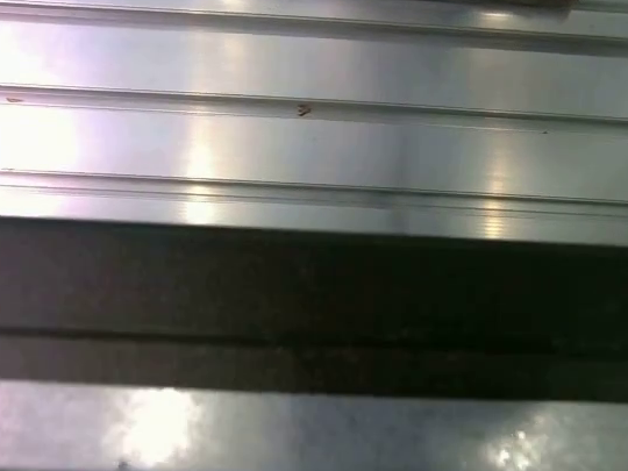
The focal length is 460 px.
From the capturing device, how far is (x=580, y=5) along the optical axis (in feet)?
0.715

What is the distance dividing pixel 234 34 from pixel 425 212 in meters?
0.123

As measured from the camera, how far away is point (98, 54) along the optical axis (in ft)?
0.724

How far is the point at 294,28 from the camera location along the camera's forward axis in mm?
220

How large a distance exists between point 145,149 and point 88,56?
0.051 metres

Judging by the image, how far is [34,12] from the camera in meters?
0.222

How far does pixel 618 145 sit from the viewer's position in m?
0.215

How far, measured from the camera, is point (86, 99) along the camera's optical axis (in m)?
0.222

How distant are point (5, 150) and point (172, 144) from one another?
0.078 meters

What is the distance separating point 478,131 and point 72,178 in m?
0.193

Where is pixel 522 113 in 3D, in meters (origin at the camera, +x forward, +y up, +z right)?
(0.216, 0.058, 0.100)

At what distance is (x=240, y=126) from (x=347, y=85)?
0.054 meters

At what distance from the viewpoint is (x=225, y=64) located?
0.220 meters

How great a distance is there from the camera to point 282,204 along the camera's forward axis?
21.9 centimetres

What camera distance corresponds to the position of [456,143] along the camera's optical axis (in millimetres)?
218

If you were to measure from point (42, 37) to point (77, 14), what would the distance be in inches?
0.77

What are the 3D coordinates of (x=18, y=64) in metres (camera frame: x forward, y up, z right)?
(0.221, 0.080, -0.138)

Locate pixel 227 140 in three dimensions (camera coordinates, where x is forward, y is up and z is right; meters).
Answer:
(0.221, 0.045, -0.041)
